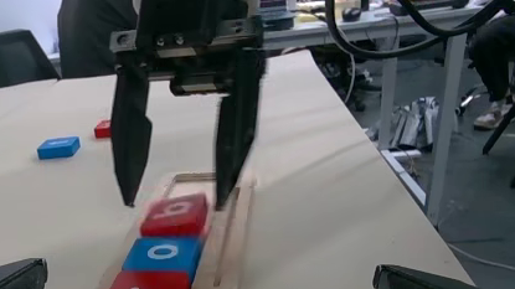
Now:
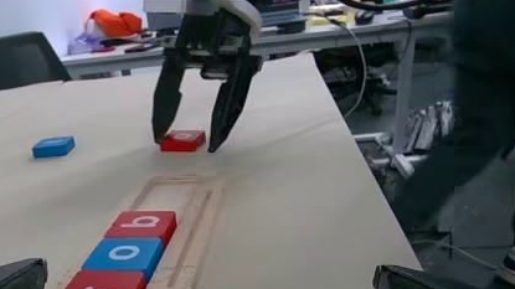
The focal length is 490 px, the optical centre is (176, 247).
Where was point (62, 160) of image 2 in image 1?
[69, 161]
